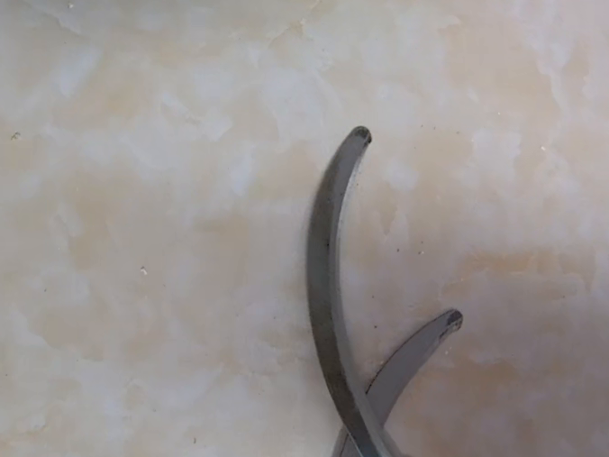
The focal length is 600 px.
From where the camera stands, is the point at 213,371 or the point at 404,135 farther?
the point at 404,135

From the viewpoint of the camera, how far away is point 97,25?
0.860ft

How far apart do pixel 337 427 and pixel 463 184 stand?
0.409ft

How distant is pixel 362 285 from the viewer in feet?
0.940

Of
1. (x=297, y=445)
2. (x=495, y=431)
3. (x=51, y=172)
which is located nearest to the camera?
(x=51, y=172)

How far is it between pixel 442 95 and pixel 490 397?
0.458ft

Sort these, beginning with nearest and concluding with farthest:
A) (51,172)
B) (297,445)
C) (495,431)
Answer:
(51,172)
(297,445)
(495,431)

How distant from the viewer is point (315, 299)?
0.281 meters

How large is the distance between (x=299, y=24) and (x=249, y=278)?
112 millimetres

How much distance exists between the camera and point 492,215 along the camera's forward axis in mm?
301

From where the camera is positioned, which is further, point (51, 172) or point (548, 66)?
point (548, 66)

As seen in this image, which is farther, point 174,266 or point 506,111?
point 506,111

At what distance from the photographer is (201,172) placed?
0.271 m

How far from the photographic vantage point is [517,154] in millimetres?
305

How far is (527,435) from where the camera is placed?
303 millimetres

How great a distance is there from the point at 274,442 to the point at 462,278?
116mm

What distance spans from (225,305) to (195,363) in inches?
1.09

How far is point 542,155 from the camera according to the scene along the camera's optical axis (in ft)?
1.009

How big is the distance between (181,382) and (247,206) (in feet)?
0.260

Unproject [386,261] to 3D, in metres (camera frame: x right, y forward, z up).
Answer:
(0.038, 0.289, -0.015)

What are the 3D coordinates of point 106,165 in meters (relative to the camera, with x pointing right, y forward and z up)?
(-0.087, 0.262, 0.026)

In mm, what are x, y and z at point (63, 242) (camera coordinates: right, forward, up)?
(-104, 258, -6)

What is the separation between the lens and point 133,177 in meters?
0.264
